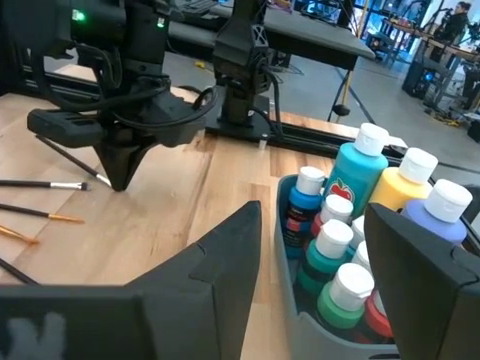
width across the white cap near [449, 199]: 2.7 centimeters
